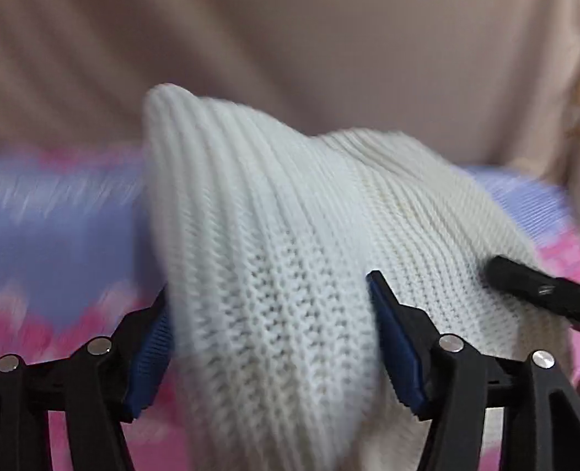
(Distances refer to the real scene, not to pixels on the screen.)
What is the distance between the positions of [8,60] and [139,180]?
245mm

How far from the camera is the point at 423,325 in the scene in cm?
8.7

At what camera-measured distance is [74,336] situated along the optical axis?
8.68 inches

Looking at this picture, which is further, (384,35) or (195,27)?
(384,35)

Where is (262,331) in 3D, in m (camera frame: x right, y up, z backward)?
(-0.007, -0.026, -0.090)

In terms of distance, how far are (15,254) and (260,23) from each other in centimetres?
34.1

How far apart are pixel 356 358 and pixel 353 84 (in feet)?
1.273

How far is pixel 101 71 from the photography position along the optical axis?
32.7cm

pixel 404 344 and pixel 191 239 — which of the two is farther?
pixel 191 239

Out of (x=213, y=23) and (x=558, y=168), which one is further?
(x=558, y=168)

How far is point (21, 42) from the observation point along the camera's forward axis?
0.258 metres

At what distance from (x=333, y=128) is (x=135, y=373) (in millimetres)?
437

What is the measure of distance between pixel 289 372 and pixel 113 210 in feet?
0.934

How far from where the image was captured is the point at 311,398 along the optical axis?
83 millimetres

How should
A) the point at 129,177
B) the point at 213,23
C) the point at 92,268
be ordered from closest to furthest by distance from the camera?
the point at 92,268, the point at 213,23, the point at 129,177

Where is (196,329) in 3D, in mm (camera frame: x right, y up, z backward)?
(-26, -27, -90)

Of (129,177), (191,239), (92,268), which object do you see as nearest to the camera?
(191,239)

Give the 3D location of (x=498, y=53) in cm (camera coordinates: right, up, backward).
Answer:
(35.1, 28.4, -42.3)

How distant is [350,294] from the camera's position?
4.05 inches

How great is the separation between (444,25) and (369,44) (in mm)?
125

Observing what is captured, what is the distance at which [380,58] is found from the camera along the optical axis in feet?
1.237

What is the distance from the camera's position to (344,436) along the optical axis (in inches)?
3.27

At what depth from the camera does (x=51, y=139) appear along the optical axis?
37.6 cm
